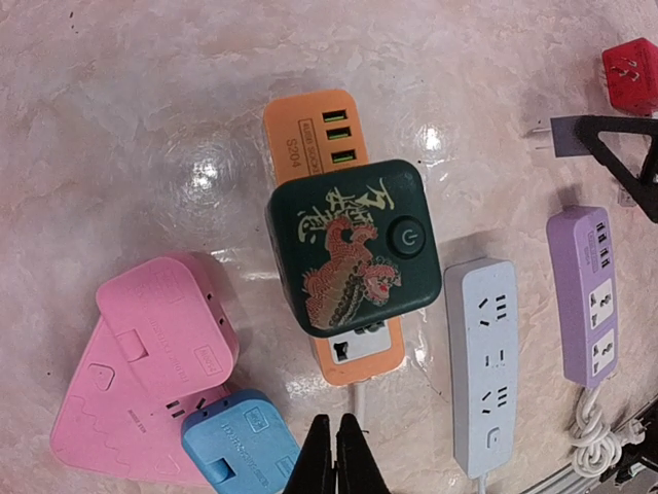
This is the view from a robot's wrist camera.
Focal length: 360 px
A straight line from the surface at (43,301) to the surface at (608,415) would be 0.556 meters long.
From where the picture was taken, the surface at (43,301) is about 0.181 meters away.
Along the camera's viewing axis, the surface at (211,294) is 0.160 meters out.
As the crow flies, the surface at (476,148) to the surface at (568,255) is 0.109 meters.
The 3D distance between the surface at (211,294) and the surface at (384,166) comes to 0.095 meters.
The surface at (568,255) appears at a camera distance of 0.236 meters.
The camera sees the surface at (476,148) at a depth of 0.233 meters.
Given the surface at (503,118) and the surface at (384,166), the farther one from the lens is the surface at (503,118).
